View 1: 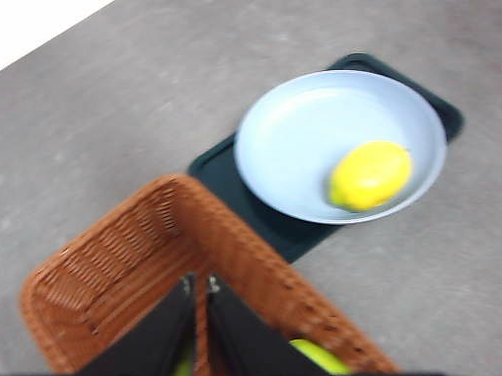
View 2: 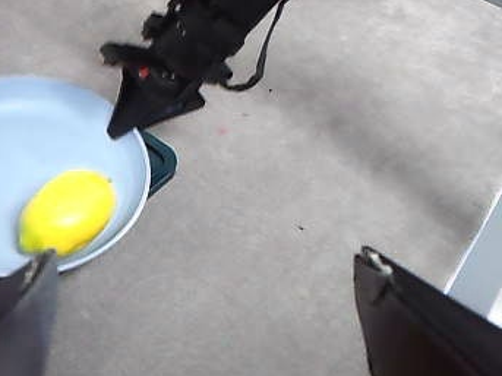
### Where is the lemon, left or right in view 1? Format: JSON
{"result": "right"}

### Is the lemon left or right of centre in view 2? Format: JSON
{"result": "left"}

